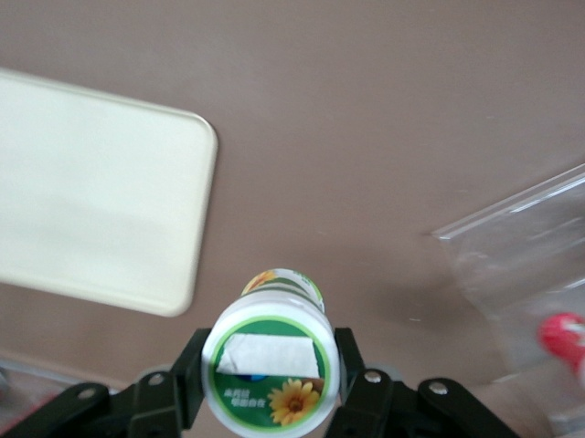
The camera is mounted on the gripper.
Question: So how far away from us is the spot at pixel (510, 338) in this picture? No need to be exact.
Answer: In camera coordinates, the spot at pixel (510, 338) has a depth of 481 mm.

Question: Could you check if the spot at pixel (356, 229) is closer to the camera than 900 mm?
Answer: Yes

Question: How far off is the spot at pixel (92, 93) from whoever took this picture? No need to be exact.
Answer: The spot at pixel (92, 93) lies at roughly 434 mm from the camera.

